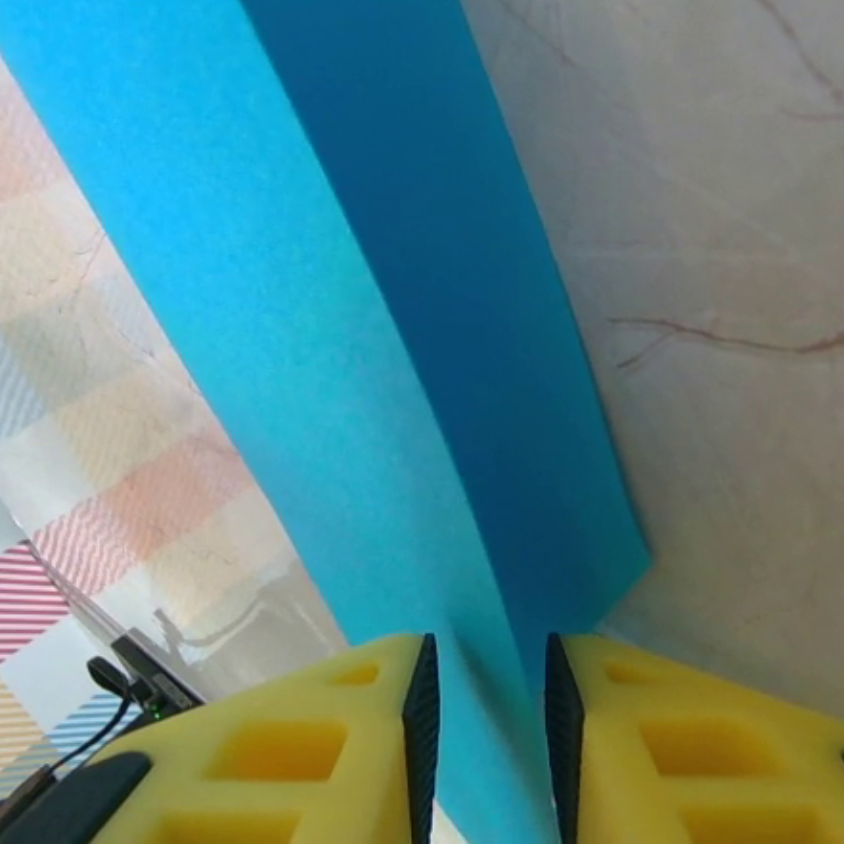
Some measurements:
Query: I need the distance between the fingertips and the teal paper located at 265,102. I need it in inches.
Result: Approximately 2.7 inches.
